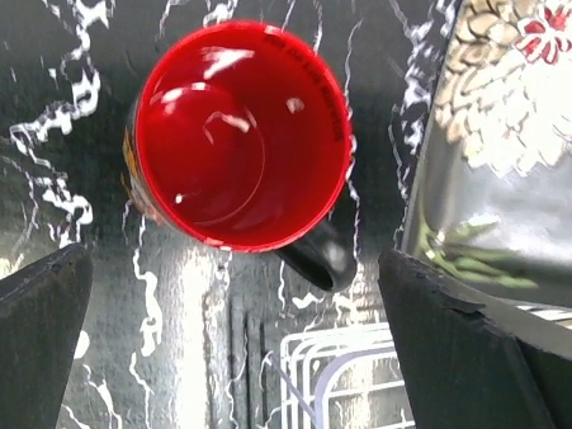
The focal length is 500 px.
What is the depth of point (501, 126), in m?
0.246
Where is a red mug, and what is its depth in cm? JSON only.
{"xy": [237, 140], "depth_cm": 31.1}
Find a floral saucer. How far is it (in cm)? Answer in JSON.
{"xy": [528, 207], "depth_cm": 25.9}
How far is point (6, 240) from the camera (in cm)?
29.1
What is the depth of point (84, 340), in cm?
30.4
